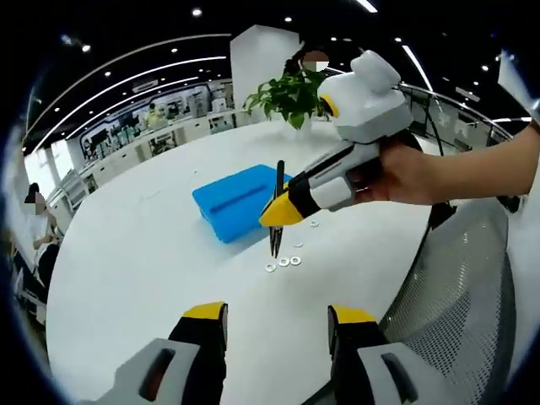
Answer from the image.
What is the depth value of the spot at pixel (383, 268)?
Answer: I'd say 21.7 cm.
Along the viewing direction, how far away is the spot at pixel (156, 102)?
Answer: Roughly 331.2 cm from the viewpoint.
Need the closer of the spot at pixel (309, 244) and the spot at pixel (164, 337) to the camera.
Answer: That's the spot at pixel (164, 337).
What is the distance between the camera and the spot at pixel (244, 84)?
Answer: Depth: 240.0 cm.
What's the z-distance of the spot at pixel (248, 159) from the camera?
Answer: 55.6 cm.
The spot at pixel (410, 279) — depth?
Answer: Estimated at 19.8 cm.
